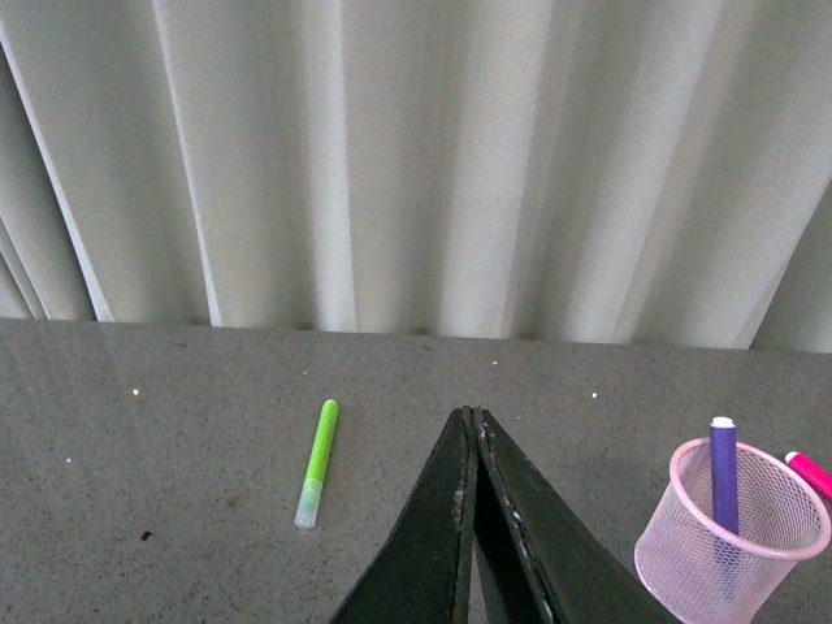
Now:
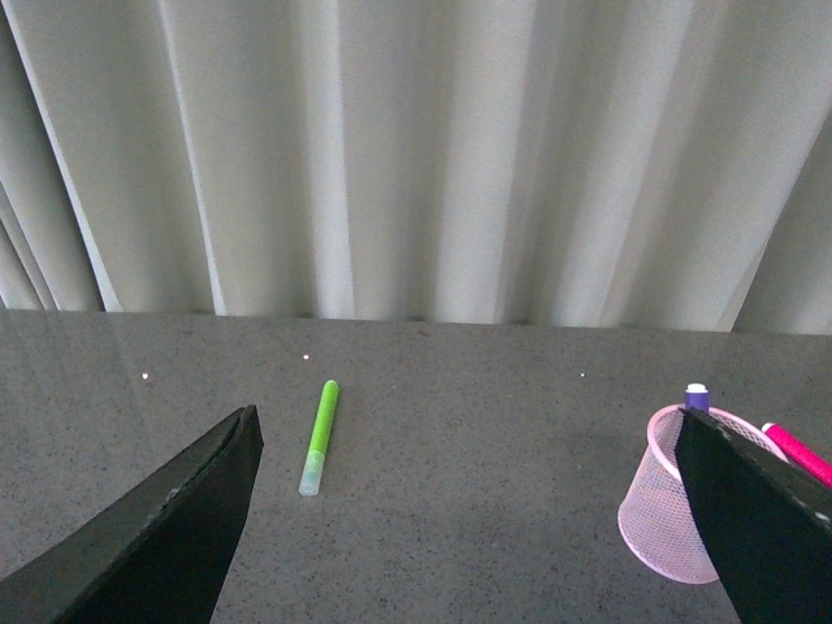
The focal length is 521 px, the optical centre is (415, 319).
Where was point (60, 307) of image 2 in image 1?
[50, 316]
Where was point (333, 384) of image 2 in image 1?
[332, 403]
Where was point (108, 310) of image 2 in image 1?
[100, 319]
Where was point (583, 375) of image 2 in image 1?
[594, 395]
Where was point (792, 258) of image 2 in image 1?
[815, 272]
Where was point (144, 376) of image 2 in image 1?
[135, 392]
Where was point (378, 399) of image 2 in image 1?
[380, 420]
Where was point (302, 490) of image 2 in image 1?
[297, 522]
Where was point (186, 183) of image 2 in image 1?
[181, 189]
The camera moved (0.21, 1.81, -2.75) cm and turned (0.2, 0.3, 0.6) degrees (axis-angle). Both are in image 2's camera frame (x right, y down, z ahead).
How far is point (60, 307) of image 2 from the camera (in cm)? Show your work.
In image 1: (50, 316)
Lens distortion: small
Corrected for the turn = (50, 316) rotated by (-0.2, -0.3, -0.6) degrees = (46, 322)
Disparity in y = 322 - 307 = 15 px
Pixels from centre = 322 - 319 = 3 px
Depth = (focal length * move down - pixels from centre * move ahead) / disparity = (521 * 1.81 - 3 * (-2.75)) / 15 = (943.01 - (-8.25)) / 15 = 951.26 / 15 = 63.4 cm
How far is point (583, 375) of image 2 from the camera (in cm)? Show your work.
In image 1: (594, 395)
Lens distortion: small
Corrected for the turn = (594, 395) rotated by (-0.2, -0.3, -0.6) degrees = (592, 395)
Disparity in y = 395 - 375 = 20 px
Pixels from centre = 395 - 319 = 76 px
Depth = (focal length * move down - pixels from centre * move ahead) / disparity = (521 * 1.81 - 76 * (-2.75)) / 20 = (943.01 - (-209)) / 20 = 1152.01 / 20 = 57.6 cm
